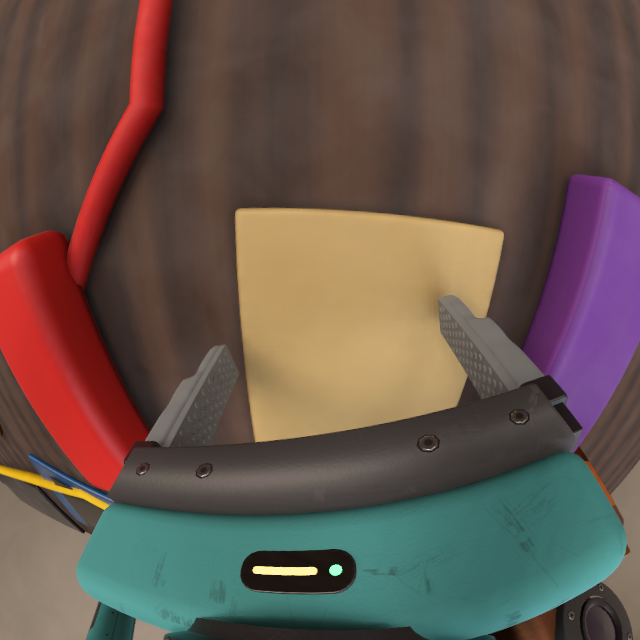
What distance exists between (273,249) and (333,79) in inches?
3.55

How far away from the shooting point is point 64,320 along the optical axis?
135 mm

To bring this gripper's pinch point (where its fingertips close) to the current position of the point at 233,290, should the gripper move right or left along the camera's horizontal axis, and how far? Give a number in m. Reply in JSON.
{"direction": "left", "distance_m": 0.053}

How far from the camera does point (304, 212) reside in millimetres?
135

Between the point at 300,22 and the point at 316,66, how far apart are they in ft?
0.094

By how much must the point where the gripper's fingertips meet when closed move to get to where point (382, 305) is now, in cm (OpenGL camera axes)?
(2.6, 1.7, -0.2)

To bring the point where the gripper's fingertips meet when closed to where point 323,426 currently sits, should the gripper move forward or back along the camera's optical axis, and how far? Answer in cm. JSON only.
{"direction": "forward", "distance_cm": 4.1}

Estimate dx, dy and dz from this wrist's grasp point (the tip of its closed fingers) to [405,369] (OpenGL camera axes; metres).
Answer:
(0.044, -0.020, -0.019)

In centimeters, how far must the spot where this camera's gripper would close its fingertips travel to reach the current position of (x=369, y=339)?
2.3

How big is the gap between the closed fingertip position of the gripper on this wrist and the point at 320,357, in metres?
0.021

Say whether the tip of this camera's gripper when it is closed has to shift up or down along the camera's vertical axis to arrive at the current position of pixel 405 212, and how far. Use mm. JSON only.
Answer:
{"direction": "up", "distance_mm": 63}

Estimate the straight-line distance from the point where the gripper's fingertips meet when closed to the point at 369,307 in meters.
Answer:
0.025

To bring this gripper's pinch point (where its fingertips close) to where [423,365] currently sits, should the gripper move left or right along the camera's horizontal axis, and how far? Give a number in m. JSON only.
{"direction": "right", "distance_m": 0.055}

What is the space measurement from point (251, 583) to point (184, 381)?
108 mm

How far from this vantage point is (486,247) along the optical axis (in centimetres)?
13.7

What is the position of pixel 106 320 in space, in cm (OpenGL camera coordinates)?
(-14.6, 0.0, -17.1)

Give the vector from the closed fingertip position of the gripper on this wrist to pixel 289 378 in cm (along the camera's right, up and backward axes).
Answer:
(-2.4, -2.5, -2.4)

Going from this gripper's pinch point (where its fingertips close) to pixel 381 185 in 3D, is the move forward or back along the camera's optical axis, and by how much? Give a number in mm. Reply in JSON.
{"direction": "back", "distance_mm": 19}

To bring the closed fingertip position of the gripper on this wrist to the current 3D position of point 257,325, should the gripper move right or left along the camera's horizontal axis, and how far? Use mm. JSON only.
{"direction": "left", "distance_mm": 40}

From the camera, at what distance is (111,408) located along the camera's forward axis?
0.545 feet
